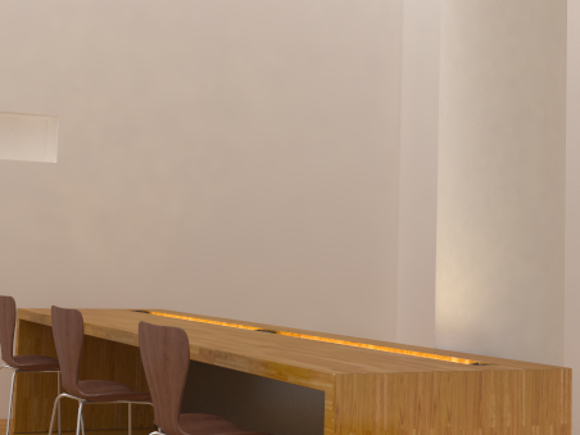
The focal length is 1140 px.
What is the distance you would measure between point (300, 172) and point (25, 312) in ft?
6.86

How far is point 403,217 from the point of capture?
284 inches

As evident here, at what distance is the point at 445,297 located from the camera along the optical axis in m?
3.77

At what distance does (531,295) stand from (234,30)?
3559 millimetres

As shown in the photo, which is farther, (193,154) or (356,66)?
(356,66)

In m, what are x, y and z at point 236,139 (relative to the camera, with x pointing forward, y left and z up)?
(6.75, 0.32, 0.47)

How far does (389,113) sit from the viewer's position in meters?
7.25

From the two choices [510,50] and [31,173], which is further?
[31,173]

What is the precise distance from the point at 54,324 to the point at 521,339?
1728 millimetres

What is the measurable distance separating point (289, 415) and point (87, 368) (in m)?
1.55

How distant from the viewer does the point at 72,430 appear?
5731 millimetres

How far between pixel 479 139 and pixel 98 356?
2801 millimetres

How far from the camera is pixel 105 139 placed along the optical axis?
6.37 meters

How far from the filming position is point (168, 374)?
3237mm

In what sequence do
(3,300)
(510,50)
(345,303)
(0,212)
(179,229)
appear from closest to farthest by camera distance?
(510,50) → (3,300) → (0,212) → (179,229) → (345,303)

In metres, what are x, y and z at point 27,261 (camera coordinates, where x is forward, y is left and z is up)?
(6.16, 1.42, -0.23)

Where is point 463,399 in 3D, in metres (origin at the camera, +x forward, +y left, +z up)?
(3.01, -0.46, -0.48)

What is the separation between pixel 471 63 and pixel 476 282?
0.72 m

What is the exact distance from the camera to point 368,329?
7140 millimetres

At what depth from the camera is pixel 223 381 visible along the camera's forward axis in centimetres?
518

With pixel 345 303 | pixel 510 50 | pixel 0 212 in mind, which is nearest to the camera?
pixel 510 50

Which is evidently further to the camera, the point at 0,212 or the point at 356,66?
the point at 356,66

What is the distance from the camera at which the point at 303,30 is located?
697 cm
